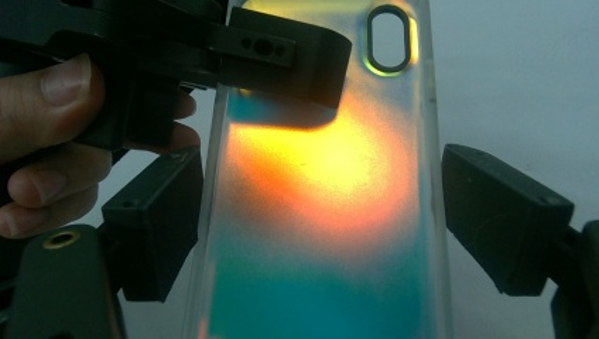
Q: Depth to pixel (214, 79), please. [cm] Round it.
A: 9 cm
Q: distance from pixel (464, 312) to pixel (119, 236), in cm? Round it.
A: 14 cm
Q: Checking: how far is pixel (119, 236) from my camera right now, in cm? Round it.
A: 7 cm
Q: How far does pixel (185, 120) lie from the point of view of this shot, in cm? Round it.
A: 37 cm
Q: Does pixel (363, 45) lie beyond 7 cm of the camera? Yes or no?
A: yes
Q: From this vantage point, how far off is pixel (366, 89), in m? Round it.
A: 0.09 m
